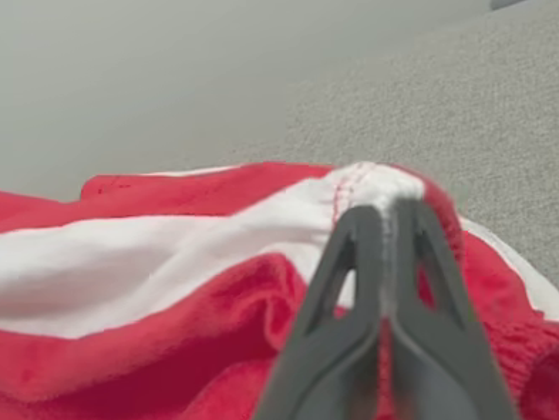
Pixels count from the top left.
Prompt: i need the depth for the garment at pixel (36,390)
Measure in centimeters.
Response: Depth: 16.9 cm.

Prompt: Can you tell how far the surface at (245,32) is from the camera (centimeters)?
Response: Approximately 72.9 cm.

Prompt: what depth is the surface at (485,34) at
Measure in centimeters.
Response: Around 35.0 cm.

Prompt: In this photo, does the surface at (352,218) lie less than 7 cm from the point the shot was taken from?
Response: No.

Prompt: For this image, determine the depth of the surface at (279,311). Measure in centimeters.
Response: About 13.2 cm from the camera.

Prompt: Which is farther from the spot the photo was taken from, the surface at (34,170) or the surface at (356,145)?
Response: the surface at (34,170)

